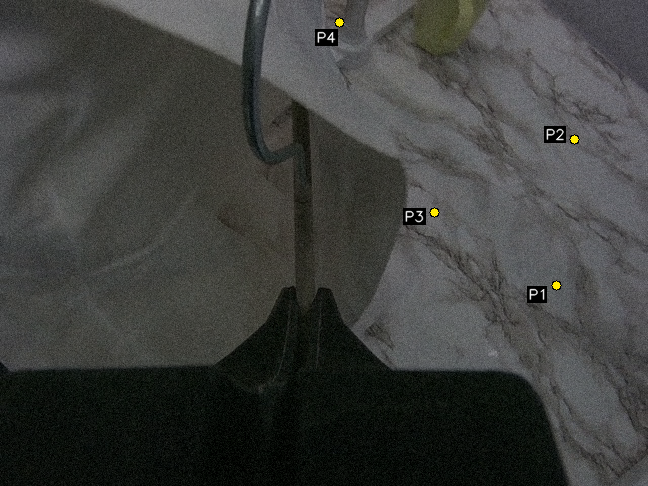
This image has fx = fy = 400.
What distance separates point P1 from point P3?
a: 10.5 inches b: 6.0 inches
b
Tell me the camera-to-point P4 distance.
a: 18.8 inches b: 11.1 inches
a
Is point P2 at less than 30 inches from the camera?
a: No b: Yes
b
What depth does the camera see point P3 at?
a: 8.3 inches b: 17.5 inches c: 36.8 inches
b
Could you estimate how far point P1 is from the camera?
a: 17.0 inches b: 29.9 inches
a
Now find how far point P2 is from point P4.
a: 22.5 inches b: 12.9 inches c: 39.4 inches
b
